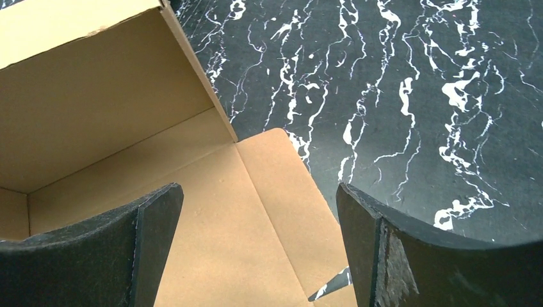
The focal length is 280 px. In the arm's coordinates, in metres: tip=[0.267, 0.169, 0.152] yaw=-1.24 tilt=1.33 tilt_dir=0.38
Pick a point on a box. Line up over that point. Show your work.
Box: pixel (116, 128)
Spot straight below the gripper: (286, 234)
Error right in the picture ≈ -0.174 m
Error up in the picture ≈ 0.108 m
Picture right, in the arm's axes = (cos(yaw), sin(yaw)) = (cos(-1.24), sin(-1.24)) = (0.325, -0.946)
Picture up, in the arm's axes = (-sin(yaw), cos(yaw)) = (0.946, 0.325)
Move = error right × picture right + error up × picture up = -0.174 × (0.325, -0.946) + 0.108 × (0.946, 0.325) = (0.046, 0.200) m
Goal = tip + move = (0.267, 0.169) + (0.046, 0.200) = (0.313, 0.369) m
Distance to move = √(0.046² + 0.200²) = 0.205 m
Lined up already (within 0.02 m)? 0.205 ≥ 0.02, so no
